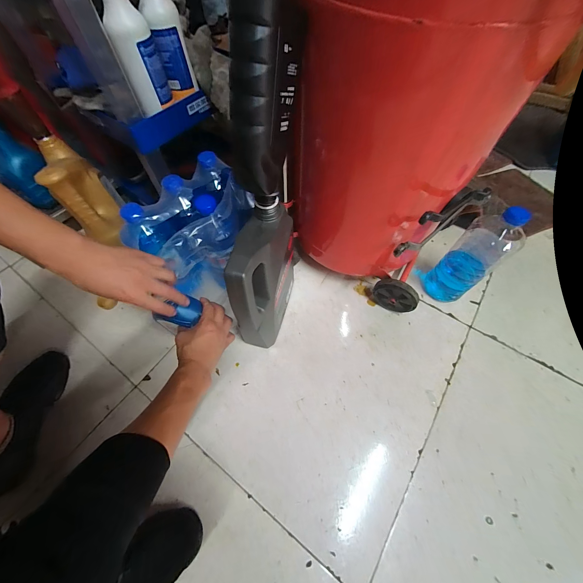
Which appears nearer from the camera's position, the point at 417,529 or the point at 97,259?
the point at 97,259

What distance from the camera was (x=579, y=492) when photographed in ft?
1.684

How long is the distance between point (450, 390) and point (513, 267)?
19.22 inches

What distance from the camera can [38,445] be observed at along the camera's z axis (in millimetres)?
510

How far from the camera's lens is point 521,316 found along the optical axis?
2.298 feet

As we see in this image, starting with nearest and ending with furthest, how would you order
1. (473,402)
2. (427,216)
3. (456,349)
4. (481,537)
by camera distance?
(427,216) → (481,537) → (473,402) → (456,349)

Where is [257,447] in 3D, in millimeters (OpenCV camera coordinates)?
(-72, 330, 533)

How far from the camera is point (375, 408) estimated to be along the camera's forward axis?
57.3cm

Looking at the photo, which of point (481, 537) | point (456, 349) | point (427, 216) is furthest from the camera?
point (456, 349)

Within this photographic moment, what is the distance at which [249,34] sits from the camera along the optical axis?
0.842 feet

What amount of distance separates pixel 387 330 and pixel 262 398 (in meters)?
0.359

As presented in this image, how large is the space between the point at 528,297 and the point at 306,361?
0.684 m

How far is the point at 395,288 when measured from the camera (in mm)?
601

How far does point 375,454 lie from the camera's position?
53.0 cm

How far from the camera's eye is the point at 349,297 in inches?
27.75

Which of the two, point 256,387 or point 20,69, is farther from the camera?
point 20,69

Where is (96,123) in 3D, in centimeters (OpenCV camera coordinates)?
(-41.3, -35.5, 53.2)

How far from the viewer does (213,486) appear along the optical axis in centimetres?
50.5

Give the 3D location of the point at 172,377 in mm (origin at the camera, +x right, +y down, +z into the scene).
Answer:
(-186, 135, 393)

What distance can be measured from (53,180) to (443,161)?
734mm

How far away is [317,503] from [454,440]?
32.1 cm

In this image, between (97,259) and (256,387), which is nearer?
(97,259)

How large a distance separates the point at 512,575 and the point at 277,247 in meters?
0.727
